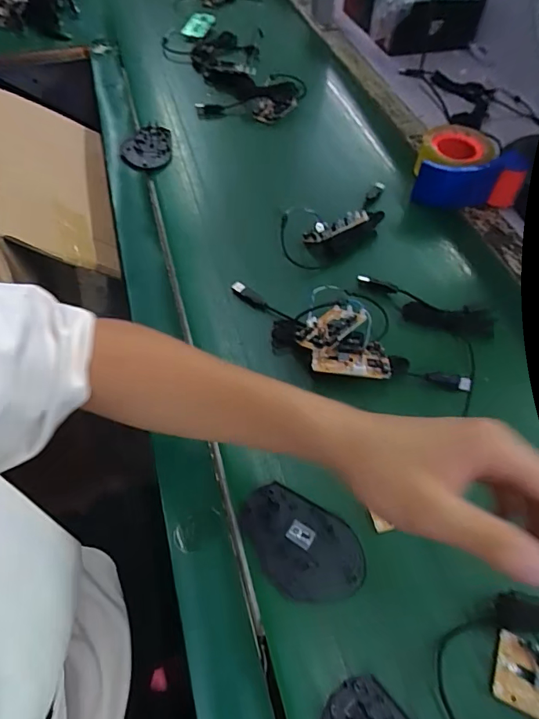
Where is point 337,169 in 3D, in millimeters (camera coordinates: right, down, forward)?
(112, -310, 734)

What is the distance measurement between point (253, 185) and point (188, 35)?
47.3 centimetres

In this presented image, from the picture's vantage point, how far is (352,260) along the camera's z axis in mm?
577

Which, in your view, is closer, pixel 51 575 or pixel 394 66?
pixel 51 575

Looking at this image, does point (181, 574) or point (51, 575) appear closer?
point (51, 575)

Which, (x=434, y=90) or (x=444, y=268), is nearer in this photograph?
(x=444, y=268)

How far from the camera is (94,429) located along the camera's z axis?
953 mm

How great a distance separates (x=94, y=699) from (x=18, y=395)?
1.054 feet

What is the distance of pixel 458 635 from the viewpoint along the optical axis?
0.350 metres

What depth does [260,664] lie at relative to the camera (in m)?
0.348

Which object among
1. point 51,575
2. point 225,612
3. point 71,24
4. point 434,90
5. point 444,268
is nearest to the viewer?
point 51,575

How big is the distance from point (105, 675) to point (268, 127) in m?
0.790

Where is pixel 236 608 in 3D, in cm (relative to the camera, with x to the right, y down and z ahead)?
(-2.6, 19.9, 36.3)

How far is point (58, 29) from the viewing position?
39.40 inches

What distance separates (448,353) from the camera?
0.517 m

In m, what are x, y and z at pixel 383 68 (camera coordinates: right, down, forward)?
(0.230, -0.586, 0.902)

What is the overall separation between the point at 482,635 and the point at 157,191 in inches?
25.69

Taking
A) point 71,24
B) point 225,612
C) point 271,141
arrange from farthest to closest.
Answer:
1. point 71,24
2. point 271,141
3. point 225,612

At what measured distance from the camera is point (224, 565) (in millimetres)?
374

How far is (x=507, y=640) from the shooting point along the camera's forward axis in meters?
0.346

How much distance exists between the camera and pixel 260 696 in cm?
33.6

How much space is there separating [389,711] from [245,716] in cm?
10.2

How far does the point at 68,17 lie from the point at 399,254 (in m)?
0.970
